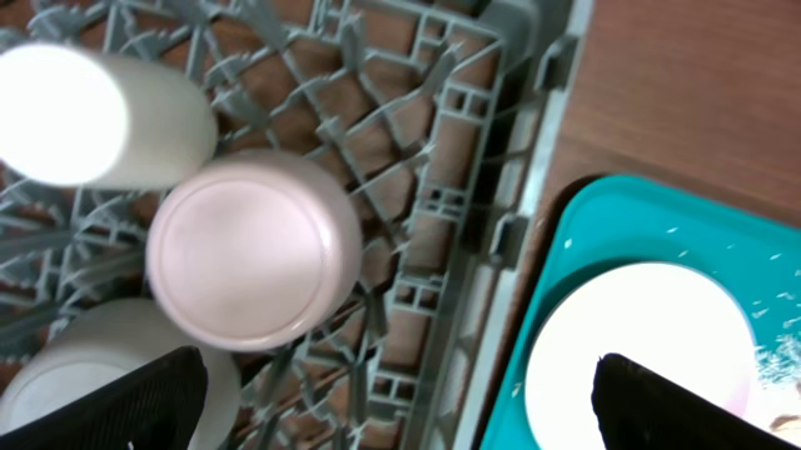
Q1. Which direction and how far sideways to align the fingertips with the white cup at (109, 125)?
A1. 0.119 meters to the left

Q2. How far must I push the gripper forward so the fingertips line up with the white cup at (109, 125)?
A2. about 0.096 meters

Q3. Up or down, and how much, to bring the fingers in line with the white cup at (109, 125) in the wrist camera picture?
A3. 0.036 meters up

